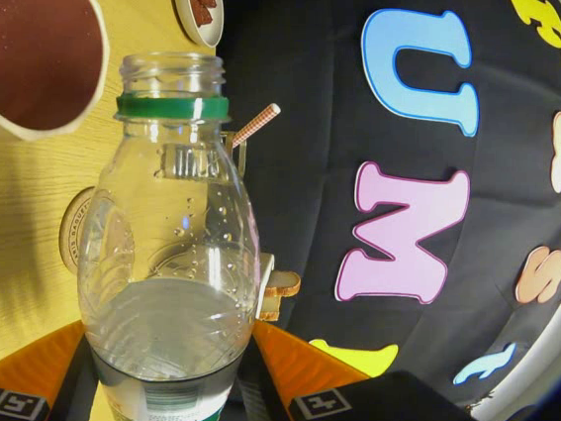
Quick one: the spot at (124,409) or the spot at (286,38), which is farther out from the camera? The spot at (286,38), I'd say.
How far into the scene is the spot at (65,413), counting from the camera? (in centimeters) 5.9 centimeters or so.
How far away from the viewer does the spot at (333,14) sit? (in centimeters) Roughly 62.7 centimeters.
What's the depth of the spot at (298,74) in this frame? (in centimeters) It's about 66.0 centimeters away.
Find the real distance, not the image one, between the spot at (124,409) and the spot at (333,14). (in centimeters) Around 83.3 centimeters.
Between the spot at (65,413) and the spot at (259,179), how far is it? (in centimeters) Close to 66.1 centimeters.
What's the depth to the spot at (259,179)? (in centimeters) Roughly 70.4 centimeters from the viewpoint.
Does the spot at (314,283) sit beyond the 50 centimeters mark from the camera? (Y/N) Y
